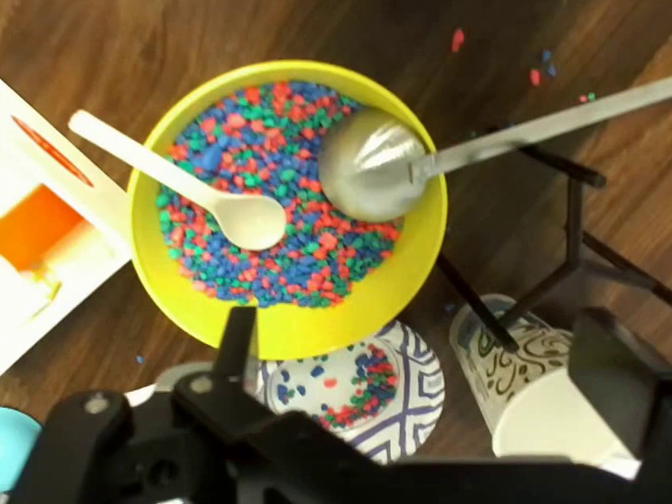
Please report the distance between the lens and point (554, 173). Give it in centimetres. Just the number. 41.4
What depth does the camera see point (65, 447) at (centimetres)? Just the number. 9.2
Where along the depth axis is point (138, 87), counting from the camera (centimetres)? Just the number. 33.8
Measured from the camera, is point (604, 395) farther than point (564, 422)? no
